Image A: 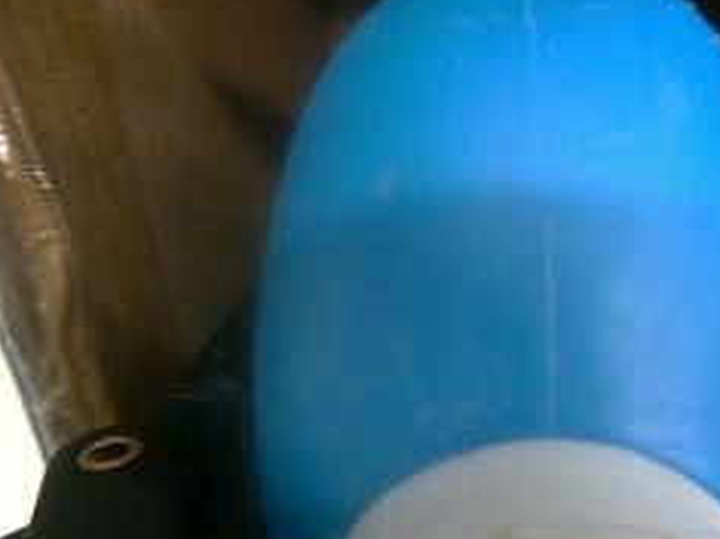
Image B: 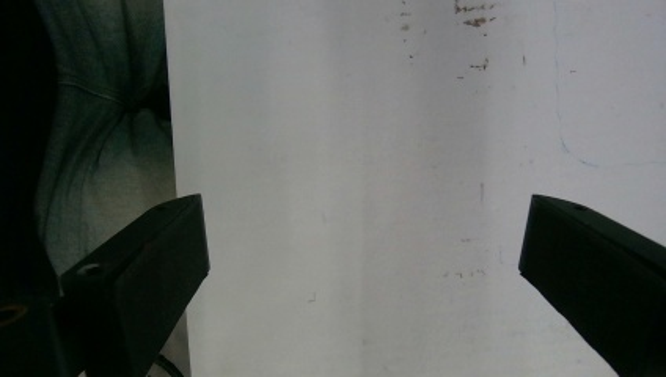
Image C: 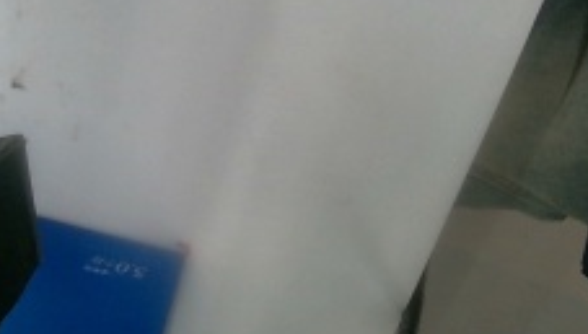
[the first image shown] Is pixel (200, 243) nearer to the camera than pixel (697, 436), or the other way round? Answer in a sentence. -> That's pixel (697, 436).
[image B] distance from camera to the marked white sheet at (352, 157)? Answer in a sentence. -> It's roughly 261 millimeters from the lens.
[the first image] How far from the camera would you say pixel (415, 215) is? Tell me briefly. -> Roughly 70 millimeters.
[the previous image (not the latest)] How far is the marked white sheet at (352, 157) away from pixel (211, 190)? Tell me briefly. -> Somewhere around 111 millimeters.
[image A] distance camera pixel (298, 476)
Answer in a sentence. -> I'd say 72 millimeters.
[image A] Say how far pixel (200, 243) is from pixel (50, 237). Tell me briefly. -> Roughly 31 millimeters.
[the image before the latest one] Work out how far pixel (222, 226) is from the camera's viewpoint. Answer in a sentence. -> That's 262 millimeters.
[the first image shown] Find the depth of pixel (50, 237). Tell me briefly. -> 69 millimeters.
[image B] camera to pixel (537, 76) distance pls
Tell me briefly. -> Maybe 261 millimeters.
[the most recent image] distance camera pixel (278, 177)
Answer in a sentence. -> Its depth is about 326 millimeters.
